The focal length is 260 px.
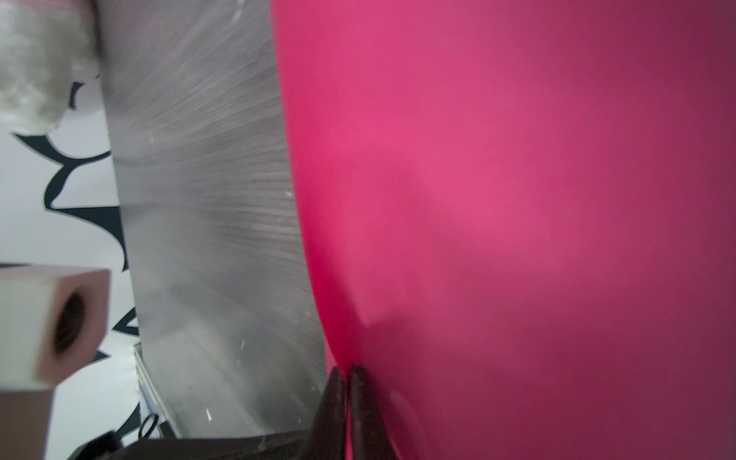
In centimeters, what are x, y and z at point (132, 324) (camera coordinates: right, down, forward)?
(-43.0, 16.6, 49.8)

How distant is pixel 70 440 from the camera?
1.483 feet

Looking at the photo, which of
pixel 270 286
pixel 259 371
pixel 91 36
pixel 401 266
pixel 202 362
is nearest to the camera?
pixel 401 266

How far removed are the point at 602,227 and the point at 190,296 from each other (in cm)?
26.2

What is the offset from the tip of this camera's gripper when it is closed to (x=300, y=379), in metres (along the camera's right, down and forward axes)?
(-0.027, 0.016, 0.030)

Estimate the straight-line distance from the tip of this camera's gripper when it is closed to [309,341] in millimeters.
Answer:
30

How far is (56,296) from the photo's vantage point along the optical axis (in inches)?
2.80

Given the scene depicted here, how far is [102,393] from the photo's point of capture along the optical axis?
1.576 ft

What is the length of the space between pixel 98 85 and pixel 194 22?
0.429m

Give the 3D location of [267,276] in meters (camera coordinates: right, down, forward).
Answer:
(-0.044, 0.021, 0.131)

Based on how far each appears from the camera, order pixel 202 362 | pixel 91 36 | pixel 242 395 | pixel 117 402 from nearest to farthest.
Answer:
pixel 242 395
pixel 202 362
pixel 91 36
pixel 117 402

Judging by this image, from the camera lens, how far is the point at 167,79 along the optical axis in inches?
7.18

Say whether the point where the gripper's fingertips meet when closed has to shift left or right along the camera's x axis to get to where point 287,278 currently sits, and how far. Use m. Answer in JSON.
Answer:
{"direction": "left", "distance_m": 0.032}

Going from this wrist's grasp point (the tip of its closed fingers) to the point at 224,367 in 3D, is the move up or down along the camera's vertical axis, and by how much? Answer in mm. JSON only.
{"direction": "down", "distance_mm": 43}

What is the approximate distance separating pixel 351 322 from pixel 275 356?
0.069m

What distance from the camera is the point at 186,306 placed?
9.19 inches

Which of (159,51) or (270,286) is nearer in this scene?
(270,286)

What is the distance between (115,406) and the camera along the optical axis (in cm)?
49.5

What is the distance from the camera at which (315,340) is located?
112 mm

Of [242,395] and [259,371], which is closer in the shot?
[259,371]

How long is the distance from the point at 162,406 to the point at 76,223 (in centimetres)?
31.6

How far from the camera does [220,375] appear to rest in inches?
7.83

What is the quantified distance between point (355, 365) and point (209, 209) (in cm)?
13.3

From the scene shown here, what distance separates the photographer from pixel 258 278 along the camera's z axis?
13.7cm

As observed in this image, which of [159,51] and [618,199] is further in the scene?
[159,51]

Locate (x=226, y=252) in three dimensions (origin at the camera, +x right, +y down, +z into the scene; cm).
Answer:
(-7.9, 1.1, 15.9)

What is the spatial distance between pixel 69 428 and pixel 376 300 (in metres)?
0.697
